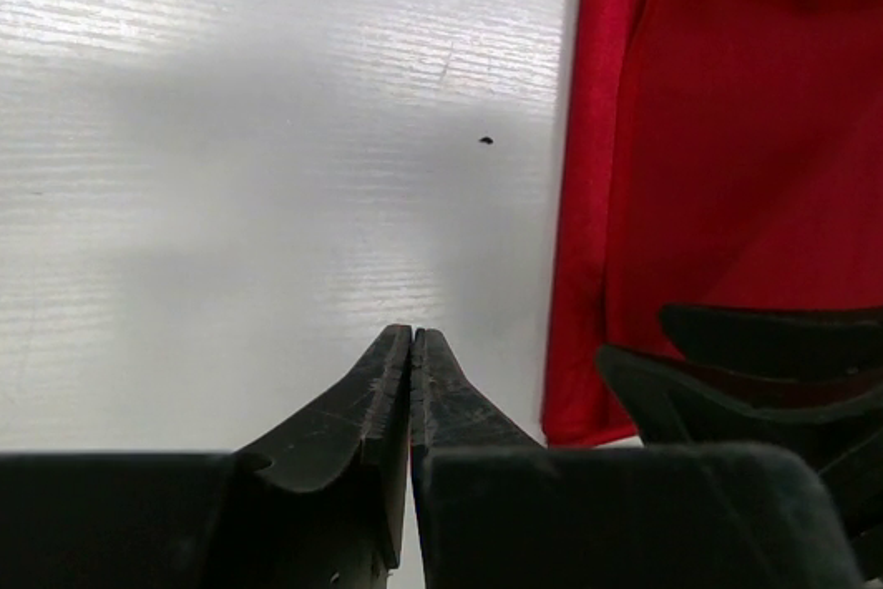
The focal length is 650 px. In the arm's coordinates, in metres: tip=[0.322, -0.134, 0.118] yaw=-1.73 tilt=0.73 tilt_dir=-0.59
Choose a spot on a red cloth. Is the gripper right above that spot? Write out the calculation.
Red cloth: pixel (762, 100)
Spot straight below the gripper: (323, 248)
Offset right in the image ~ 0.206 m
Offset up in the image ~ 0.055 m
Image right, in the arm's axes = (cos(yaw), sin(yaw)) = (cos(-1.73), sin(-1.73)) = (-0.159, -0.987)
Image up, in the arm's axes = (-sin(yaw), cos(yaw)) = (0.987, -0.159)
Move = offset right * image right + offset up * image up = 0.206 * (-0.159, -0.987) + 0.055 * (0.987, -0.159) = (0.022, -0.212) m
Goal = tip + move = (0.322, -0.134) + (0.022, -0.212) = (0.344, -0.346) m
Length of the move = sqrt(0.022**2 + (-0.212)**2) = 0.213 m
Lined up (within 0.02 m)? 0.213 >= 0.02, so no
